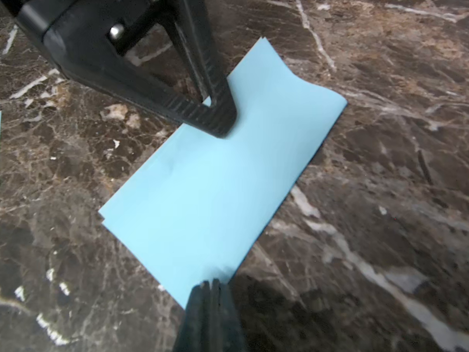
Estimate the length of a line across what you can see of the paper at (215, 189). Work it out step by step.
Real size ≈ 12.4 cm
Edge pixels: (144, 265), (314, 85)
Apparent size = √((314 - 144)² + (265 - 85)²) = 248 px
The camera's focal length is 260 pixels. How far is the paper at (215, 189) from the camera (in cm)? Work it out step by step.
Depth = focal length × real size / apparent size = 260 × 12.4 / 248 = 13.0 cm
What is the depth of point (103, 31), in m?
0.09
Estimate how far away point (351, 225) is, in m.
0.11
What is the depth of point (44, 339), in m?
0.10
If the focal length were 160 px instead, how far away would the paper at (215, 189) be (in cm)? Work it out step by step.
Depth = focal length × real size / apparent size = 160 × 12.4 / 248 = 8.0 cm
